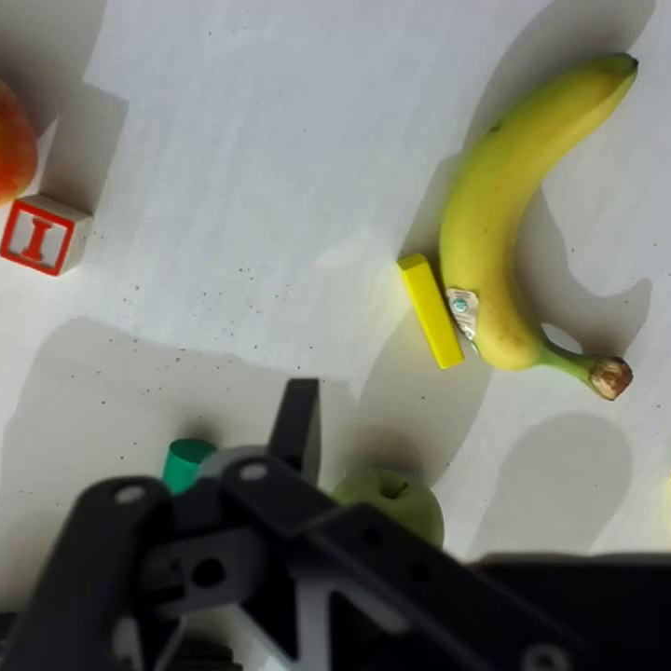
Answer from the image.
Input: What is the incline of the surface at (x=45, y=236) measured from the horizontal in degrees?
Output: 1 degree
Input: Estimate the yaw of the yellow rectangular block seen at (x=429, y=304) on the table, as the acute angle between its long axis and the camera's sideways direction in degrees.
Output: 66 degrees
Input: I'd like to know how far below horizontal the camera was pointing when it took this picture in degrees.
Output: 74 degrees
